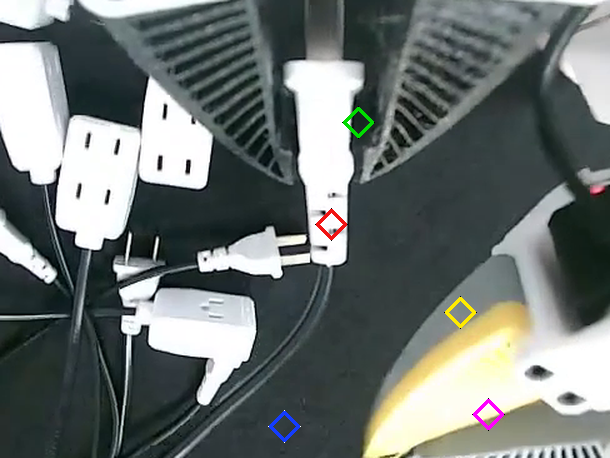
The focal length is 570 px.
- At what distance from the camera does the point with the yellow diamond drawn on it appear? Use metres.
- 0.134 meters
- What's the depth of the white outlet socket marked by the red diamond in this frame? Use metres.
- 0.140 meters
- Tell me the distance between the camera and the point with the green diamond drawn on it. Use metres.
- 0.122 meters
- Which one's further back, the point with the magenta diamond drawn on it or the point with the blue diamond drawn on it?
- the point with the blue diamond drawn on it
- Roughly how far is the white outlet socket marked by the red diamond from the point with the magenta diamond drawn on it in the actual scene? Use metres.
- 0.060 meters
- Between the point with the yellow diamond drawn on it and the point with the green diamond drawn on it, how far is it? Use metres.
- 0.051 meters
